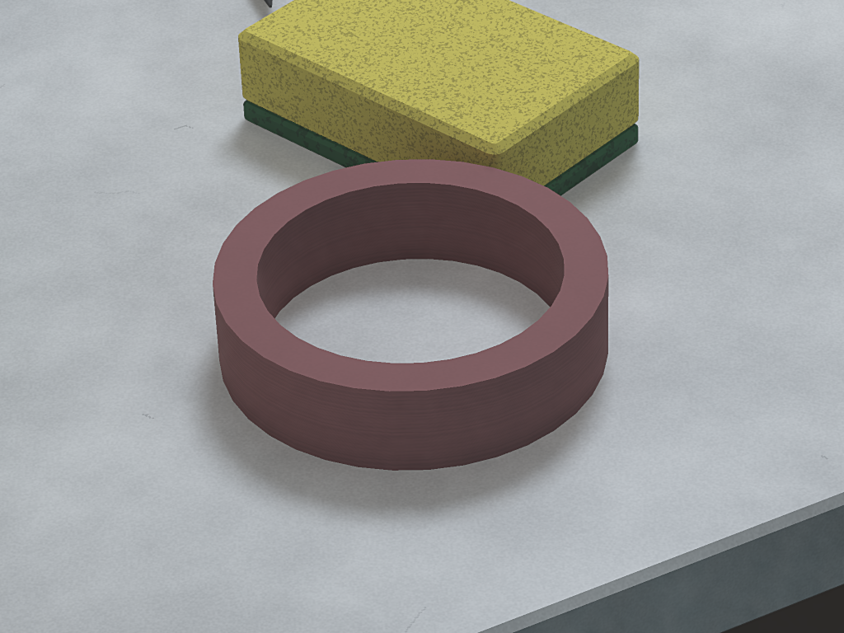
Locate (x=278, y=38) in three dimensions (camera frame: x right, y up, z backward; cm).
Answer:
(-3.9, 7.6, -86.2)

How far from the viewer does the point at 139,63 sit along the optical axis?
2.981 ft

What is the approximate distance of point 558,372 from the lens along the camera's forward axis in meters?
0.759

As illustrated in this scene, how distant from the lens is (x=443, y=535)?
0.738 meters

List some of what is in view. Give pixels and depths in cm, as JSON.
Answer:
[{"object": "sponge", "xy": [441, 86], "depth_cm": 84.0}]

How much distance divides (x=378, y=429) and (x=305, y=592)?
0.158 ft

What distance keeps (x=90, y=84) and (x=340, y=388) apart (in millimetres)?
190

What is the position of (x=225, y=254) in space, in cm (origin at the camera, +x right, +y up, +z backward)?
(-4.9, 1.5, -79.0)

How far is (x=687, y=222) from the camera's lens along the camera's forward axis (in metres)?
0.836

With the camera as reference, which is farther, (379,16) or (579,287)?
(379,16)

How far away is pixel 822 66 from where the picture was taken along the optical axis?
0.896 meters

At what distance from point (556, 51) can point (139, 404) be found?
157mm

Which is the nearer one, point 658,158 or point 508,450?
point 508,450

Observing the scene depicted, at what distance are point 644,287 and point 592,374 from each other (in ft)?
0.156

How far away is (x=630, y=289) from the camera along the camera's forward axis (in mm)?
813

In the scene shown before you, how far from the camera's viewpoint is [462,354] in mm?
793

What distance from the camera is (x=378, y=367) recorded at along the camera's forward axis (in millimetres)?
751
